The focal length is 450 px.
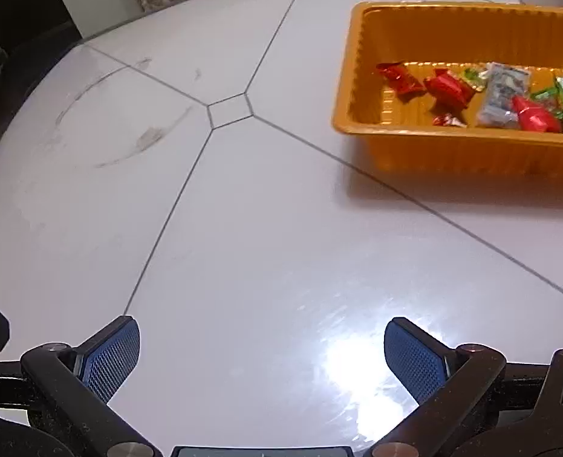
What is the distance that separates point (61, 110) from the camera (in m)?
0.577

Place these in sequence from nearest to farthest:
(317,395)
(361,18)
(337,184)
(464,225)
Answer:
(317,395), (464,225), (337,184), (361,18)

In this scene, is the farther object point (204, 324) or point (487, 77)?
point (487, 77)

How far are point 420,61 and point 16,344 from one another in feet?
1.649

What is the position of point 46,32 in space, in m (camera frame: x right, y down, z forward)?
(-1.666, -1.387, 2.689)

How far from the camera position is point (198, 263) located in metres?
0.369

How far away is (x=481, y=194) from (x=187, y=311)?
25.6cm

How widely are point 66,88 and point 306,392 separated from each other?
0.575 m

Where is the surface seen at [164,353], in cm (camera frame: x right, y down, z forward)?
(-8.8, 9.6, 32.6)

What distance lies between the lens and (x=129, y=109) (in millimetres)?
530

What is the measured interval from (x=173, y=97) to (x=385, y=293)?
356 mm

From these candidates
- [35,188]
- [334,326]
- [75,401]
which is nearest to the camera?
[75,401]

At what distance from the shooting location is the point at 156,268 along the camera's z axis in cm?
37.5

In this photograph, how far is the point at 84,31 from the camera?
56.78 inches

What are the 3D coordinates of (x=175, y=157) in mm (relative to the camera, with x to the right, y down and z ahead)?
(-110, -73, 455)

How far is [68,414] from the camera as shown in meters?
0.065

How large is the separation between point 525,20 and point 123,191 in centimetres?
46.1

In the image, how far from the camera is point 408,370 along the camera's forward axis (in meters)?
0.116

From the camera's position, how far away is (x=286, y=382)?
29.5 cm

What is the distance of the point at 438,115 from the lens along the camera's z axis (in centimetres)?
40.7

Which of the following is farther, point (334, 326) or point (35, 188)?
point (35, 188)

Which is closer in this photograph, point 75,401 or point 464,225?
point 75,401

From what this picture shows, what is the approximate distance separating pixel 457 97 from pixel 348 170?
0.123m
